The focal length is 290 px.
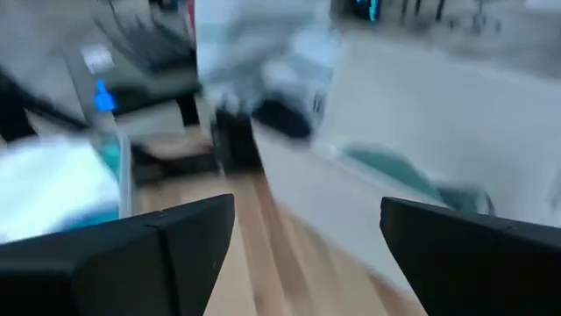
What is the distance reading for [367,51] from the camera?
0.54 metres

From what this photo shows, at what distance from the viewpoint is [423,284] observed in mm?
86

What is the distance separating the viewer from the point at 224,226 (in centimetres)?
9.9

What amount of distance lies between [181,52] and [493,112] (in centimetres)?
84.7

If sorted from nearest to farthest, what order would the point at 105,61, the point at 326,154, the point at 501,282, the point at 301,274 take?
1. the point at 501,282
2. the point at 326,154
3. the point at 301,274
4. the point at 105,61

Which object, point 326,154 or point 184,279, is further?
point 326,154

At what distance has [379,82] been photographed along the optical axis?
1.795 ft

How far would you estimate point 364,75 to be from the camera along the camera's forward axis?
561mm

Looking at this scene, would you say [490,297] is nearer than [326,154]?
Yes

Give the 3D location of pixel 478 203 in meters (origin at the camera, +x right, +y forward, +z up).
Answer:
(0.315, 0.454, -0.069)

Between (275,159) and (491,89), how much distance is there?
35.0cm

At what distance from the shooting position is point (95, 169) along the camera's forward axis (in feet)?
1.35

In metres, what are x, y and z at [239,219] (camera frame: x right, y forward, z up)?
(-0.076, 0.520, -0.109)

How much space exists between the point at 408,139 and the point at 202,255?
22.03 inches

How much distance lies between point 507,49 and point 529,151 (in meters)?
3.87

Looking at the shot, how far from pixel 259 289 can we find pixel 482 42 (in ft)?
13.52

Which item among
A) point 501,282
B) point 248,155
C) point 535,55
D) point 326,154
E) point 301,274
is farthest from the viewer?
point 535,55

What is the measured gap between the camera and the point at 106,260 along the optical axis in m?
0.04

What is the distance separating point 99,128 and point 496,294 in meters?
0.58

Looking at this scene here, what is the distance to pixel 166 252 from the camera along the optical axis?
0.202 feet

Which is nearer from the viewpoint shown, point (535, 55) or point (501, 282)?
point (501, 282)

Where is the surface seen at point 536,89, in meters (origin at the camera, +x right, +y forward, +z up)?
(0.358, 0.398, 0.098)

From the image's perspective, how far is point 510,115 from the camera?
1.417ft
